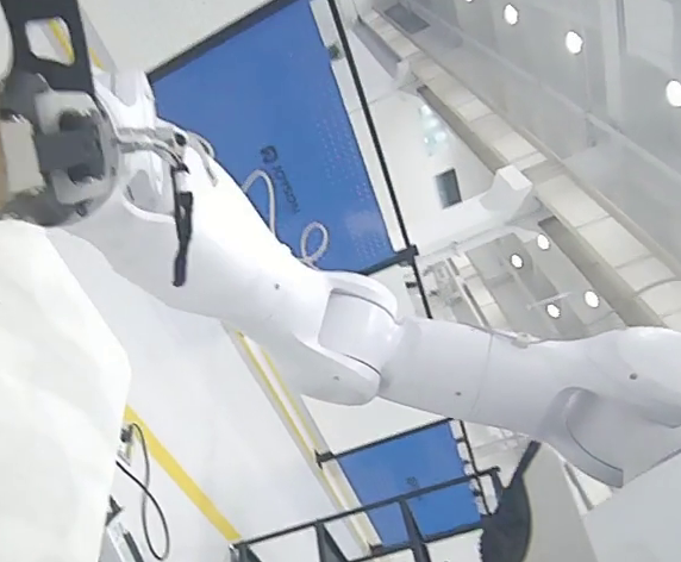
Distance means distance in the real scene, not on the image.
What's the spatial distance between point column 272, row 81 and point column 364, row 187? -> 0.66 m
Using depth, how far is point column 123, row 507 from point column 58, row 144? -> 1.58 m
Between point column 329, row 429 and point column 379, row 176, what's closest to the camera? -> Point column 379, row 176
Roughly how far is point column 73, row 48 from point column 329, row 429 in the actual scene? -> 3.82 m
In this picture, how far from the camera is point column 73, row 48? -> 0.27 m
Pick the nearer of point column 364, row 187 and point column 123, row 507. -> Point column 123, row 507
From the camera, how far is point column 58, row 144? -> 0.19 m
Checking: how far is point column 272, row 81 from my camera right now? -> 2.80 m
